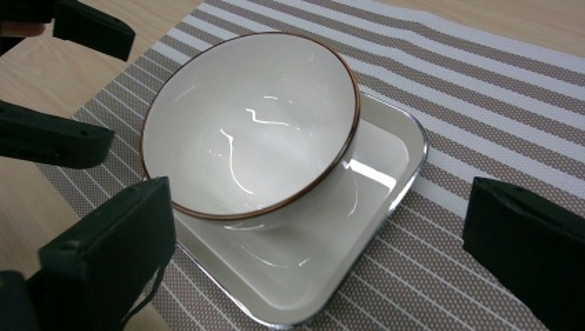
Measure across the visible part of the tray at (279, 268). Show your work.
Physical size ≈ 15.2 cm
Edges: (216, 282), (427, 149)
Size in pixels = sqrt((427 - 216)^2 + (282 - 149)^2) = 249 px
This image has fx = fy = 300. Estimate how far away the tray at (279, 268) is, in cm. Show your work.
Depth = focal length * physical size / size in pixels = 300 * 15.2 / 249 = 18.3 cm
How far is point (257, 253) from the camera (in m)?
0.186
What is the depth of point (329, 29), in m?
0.273
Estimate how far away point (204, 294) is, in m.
0.181
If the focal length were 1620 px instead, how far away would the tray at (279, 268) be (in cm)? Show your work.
Depth = focal length * physical size / size in pixels = 1620 * 15.2 / 249 = 98.9 cm
